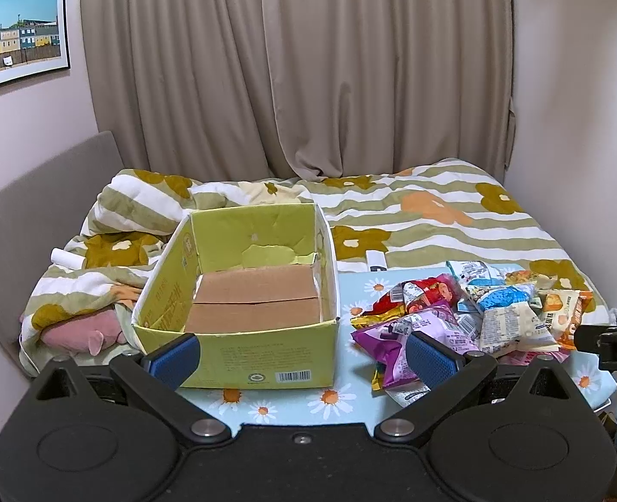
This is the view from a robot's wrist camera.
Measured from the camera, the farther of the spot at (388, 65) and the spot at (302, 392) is the spot at (388, 65).
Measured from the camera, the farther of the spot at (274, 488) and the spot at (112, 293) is the spot at (112, 293).
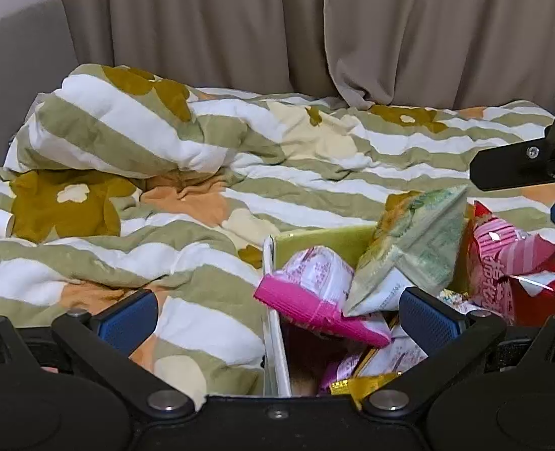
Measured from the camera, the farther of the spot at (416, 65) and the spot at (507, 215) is the spot at (416, 65).
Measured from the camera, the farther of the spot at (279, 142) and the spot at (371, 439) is the spot at (279, 142).
